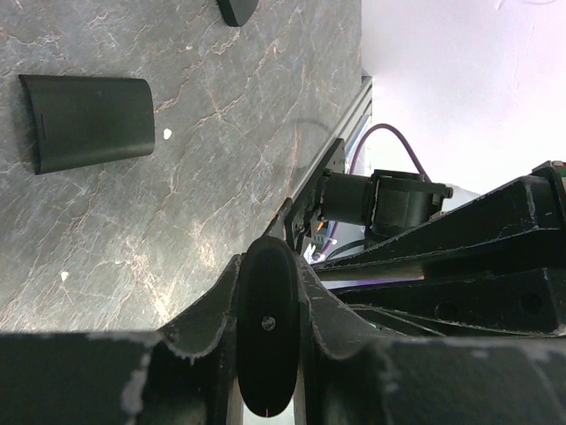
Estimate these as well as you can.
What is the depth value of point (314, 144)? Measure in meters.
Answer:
0.473
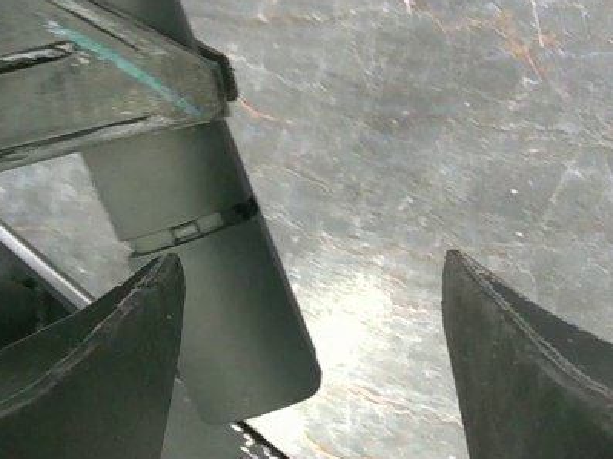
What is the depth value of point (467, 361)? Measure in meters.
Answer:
0.127
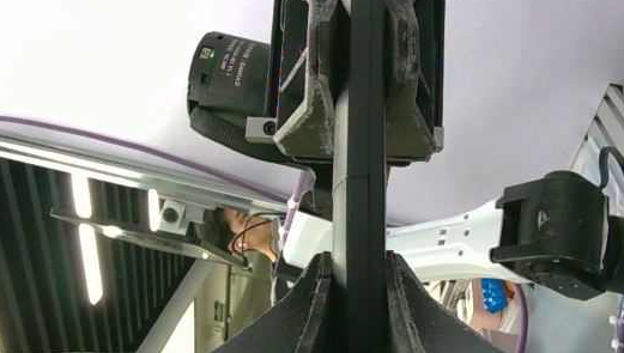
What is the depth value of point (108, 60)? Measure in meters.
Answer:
0.776
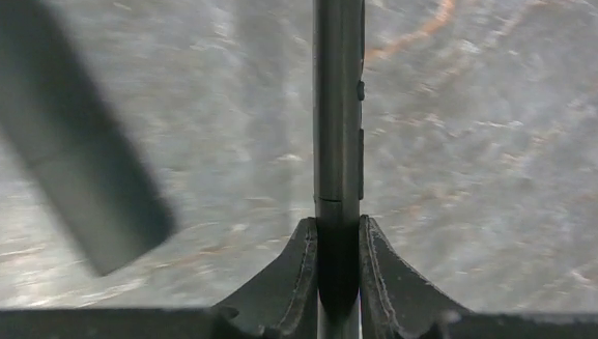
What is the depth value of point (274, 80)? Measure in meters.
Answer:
0.230
